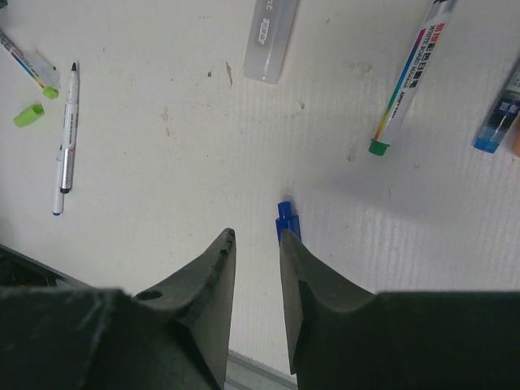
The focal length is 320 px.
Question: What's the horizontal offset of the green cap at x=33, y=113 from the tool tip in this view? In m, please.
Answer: Estimate: 0.231 metres to the left.

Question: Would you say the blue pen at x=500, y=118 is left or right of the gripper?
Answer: right

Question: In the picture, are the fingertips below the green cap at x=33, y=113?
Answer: Yes.

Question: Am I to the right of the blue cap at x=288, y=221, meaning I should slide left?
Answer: No

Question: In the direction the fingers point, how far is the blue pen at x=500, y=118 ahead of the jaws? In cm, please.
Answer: 3.9 centimetres in the pointing direction.

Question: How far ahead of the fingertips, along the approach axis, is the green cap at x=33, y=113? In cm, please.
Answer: 18.7 centimetres or so.

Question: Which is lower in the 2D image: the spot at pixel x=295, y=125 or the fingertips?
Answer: In the 2D image, the fingertips appear lower than the spot at pixel x=295, y=125.

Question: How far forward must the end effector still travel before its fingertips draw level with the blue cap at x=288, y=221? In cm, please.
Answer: Around 3.9 centimetres to go.

